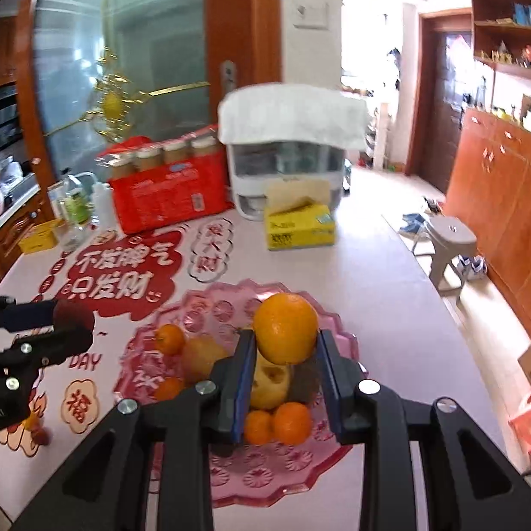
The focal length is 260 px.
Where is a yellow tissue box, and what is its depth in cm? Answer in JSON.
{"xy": [307, 226], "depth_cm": 49.0}
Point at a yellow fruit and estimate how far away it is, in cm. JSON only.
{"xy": [285, 322], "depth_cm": 11.0}
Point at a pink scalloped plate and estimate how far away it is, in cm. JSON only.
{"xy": [257, 475], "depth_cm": 19.0}
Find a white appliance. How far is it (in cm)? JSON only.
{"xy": [279, 131], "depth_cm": 44.5}
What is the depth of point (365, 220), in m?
0.600
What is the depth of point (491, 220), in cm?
136.8
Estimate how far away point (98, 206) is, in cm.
58.0
